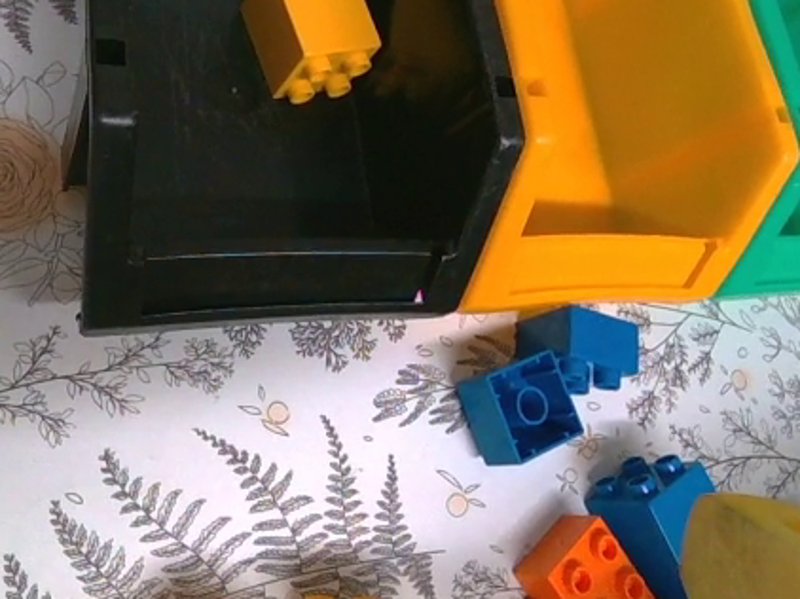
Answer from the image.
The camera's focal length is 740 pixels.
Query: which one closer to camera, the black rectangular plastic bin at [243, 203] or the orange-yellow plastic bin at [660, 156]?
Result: black rectangular plastic bin
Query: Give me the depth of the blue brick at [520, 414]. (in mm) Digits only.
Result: 252
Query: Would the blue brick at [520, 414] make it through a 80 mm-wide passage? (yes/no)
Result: yes
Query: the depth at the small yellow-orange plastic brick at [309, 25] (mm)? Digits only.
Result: 249
